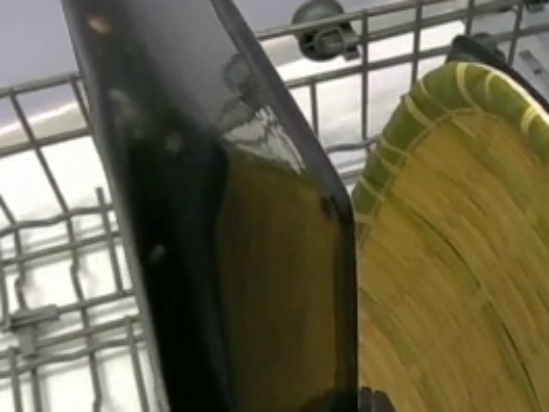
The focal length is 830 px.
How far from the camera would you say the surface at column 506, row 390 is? 260 millimetres
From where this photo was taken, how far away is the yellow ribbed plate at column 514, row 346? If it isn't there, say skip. 258 millimetres
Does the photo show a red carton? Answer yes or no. No
